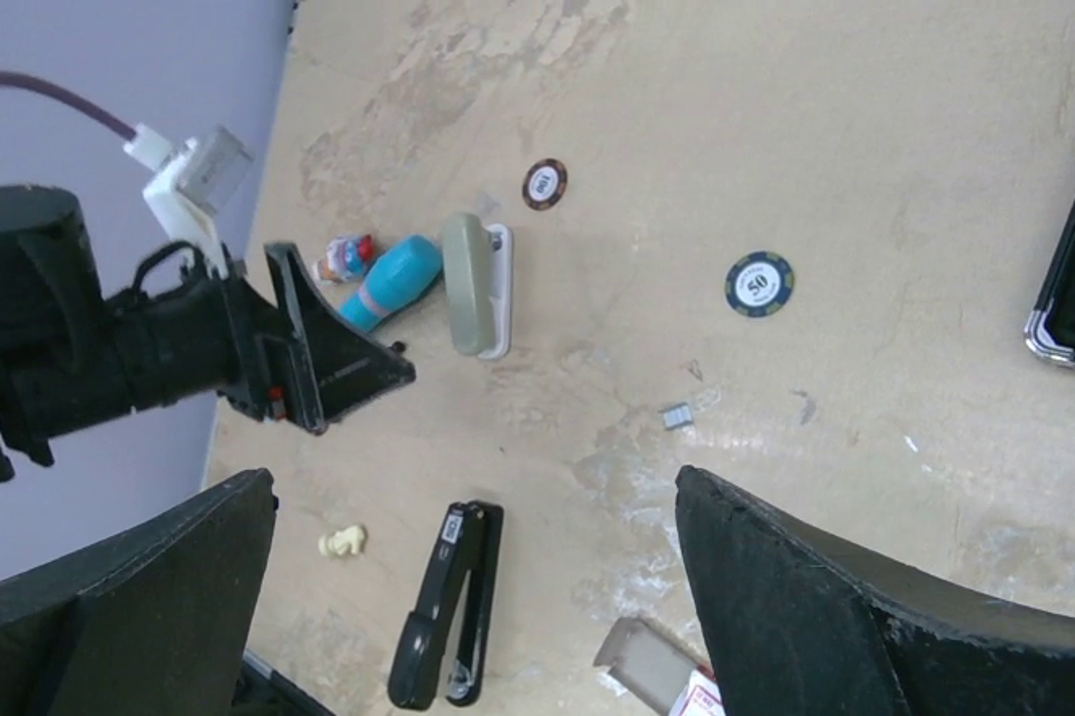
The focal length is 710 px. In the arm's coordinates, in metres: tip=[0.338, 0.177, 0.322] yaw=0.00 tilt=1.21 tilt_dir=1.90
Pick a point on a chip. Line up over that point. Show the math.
Chip: at (761, 279)
Where the gripper would land: (847, 565)
Error right in the picture ~ -0.021 m
Error up in the picture ~ 0.167 m
Picture right, in the arm's axes = (cos(yaw), sin(yaw)) = (cos(0.00), sin(0.00)) = (1.000, 0.000)
Picture up, in the arm's axes = (-sin(yaw), cos(yaw)) = (0.000, 1.000)
Move = error right * picture right + error up * picture up = -0.021 * (1.000, 0.000) + 0.167 * (0.000, 1.000) = (-0.021, 0.167) m
Goal = tip + move = (0.338, 0.177) + (-0.021, 0.167) = (0.317, 0.344) m
Length of the move = sqrt((-0.021)**2 + 0.167**2) = 0.168 m
Lined up already (within 0.02 m)? 0.168 >= 0.02, so no
